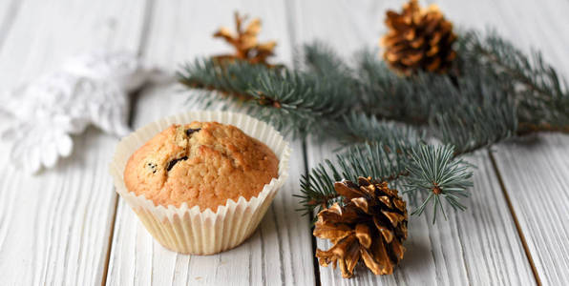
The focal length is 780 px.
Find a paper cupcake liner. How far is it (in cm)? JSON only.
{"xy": [192, 218], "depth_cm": 30.9}
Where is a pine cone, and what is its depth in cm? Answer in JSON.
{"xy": [364, 228], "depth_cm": 29.7}
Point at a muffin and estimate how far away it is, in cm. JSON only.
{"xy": [201, 178], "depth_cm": 31.3}
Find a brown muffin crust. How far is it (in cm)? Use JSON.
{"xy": [200, 165], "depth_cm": 31.6}
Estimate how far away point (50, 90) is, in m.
0.396
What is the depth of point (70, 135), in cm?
39.4
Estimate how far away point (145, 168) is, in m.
0.321
